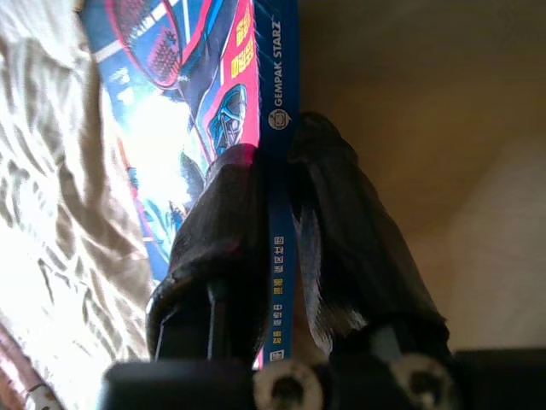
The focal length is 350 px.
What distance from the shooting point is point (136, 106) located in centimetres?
17.6

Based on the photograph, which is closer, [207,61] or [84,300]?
[207,61]

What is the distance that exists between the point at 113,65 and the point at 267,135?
0.450 feet

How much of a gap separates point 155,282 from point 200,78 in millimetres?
165

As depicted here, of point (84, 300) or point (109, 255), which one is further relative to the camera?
point (84, 300)

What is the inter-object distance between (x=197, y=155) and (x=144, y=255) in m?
0.108

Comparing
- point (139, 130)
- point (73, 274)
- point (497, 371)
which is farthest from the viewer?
point (73, 274)

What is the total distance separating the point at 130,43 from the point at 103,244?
0.144m

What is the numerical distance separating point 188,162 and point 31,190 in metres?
0.235

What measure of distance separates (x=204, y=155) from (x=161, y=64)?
0.045 m

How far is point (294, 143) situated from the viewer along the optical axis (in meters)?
0.077

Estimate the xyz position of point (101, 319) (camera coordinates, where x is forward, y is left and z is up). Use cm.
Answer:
(29.0, 14.4, -10.1)

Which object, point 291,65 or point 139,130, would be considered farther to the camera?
point 139,130

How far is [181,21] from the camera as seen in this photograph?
0.402ft

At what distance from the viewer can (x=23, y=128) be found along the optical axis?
10.98 inches

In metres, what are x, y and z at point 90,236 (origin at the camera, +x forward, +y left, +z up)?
(0.248, 0.132, -0.025)

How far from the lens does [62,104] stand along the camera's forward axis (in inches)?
8.36

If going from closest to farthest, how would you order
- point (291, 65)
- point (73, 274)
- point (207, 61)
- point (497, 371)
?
point (497, 371) → point (291, 65) → point (207, 61) → point (73, 274)

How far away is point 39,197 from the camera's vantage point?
0.968 feet

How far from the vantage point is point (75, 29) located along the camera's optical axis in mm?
195

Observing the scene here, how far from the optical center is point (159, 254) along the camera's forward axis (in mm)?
223

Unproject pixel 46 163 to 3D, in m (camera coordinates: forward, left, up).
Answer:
(0.266, 0.176, 0.031)

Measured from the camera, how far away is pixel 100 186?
224 millimetres
